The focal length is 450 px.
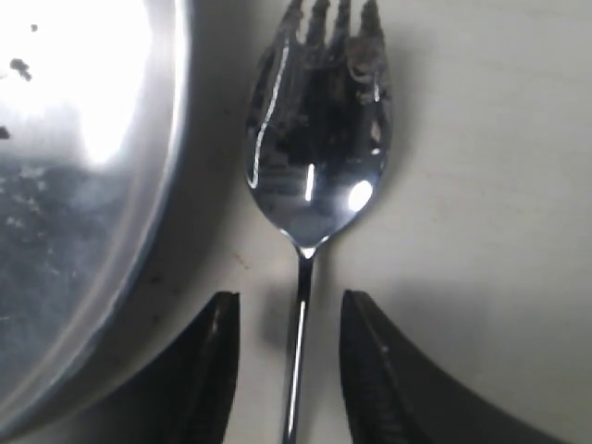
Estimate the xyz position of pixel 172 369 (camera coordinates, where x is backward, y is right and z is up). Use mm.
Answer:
(-79, -21, -29)

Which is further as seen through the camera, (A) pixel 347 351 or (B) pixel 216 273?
(B) pixel 216 273

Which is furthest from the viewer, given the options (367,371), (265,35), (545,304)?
(545,304)

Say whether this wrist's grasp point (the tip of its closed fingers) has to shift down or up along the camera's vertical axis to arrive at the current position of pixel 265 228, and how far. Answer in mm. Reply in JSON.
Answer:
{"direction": "up", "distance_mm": 25}

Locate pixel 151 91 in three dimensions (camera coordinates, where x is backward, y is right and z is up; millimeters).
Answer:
(-111, -35, 27)

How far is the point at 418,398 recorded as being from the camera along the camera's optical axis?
71 millimetres

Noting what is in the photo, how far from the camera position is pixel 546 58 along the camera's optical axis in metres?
0.13

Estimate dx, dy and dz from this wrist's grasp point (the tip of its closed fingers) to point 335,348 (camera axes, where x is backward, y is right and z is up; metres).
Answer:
(-0.019, 0.013, -0.012)

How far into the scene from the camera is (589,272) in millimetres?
141

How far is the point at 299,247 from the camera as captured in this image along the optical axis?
0.12 metres

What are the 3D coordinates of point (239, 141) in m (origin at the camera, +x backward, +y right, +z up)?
(-0.123, -0.015, 0.017)

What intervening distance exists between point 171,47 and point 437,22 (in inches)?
2.70

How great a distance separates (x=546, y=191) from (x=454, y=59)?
0.05 meters

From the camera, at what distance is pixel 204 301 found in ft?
0.43

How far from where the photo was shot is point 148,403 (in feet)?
0.22

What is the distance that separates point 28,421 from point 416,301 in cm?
11.7

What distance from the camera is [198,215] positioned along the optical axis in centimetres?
12.7

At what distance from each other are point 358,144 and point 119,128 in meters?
0.06

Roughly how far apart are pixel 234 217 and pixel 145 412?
2.64 inches

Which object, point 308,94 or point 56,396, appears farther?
point 56,396

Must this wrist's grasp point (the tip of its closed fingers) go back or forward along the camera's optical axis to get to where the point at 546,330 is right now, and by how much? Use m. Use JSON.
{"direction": "forward", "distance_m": 0.024}

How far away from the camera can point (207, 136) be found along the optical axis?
122 millimetres

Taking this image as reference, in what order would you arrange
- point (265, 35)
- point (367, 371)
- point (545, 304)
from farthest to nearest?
1. point (545, 304)
2. point (265, 35)
3. point (367, 371)

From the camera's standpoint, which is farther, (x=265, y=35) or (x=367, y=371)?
(x=265, y=35)

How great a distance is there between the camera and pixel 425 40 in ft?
0.40

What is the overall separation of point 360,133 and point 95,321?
0.09 meters

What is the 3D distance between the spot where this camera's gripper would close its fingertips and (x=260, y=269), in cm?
1.9
